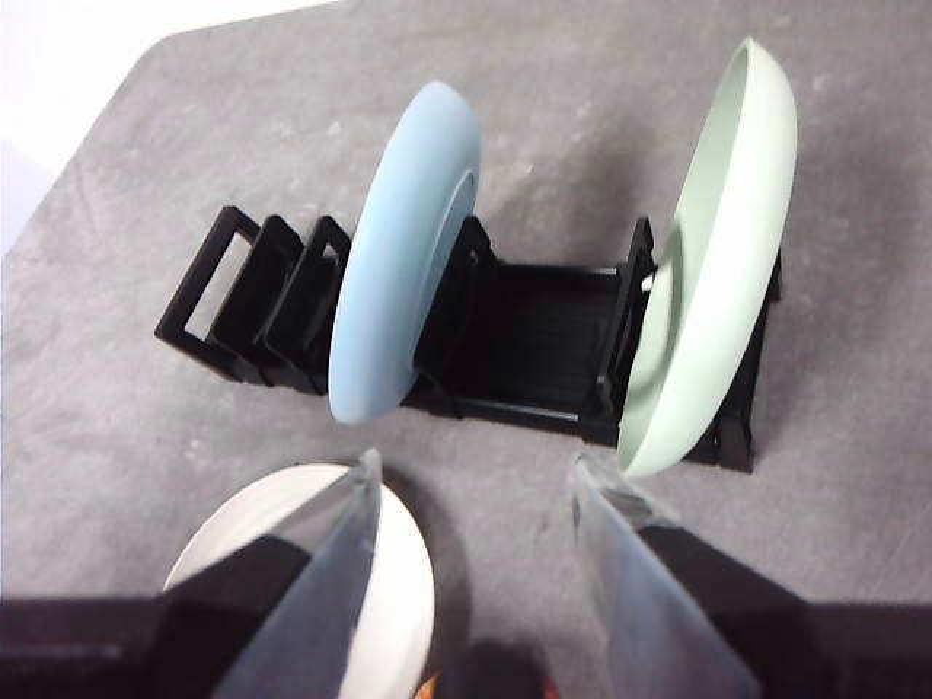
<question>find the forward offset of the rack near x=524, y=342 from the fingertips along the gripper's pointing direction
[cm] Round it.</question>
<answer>About 29 cm</answer>
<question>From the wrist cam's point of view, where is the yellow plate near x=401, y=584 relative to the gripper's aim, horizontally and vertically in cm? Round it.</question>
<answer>Left: 4 cm; down: 19 cm</answer>
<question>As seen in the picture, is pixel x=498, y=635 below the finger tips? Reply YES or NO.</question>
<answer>YES</answer>
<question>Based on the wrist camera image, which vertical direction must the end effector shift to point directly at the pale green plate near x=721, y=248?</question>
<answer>Up</answer>
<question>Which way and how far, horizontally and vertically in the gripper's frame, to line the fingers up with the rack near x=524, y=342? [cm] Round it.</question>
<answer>Right: 3 cm; down: 8 cm</answer>
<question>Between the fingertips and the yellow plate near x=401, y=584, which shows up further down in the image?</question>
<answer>The yellow plate near x=401, y=584</answer>
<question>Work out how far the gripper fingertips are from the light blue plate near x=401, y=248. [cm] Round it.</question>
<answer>About 17 cm</answer>
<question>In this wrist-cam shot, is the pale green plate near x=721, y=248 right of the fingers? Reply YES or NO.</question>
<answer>YES</answer>
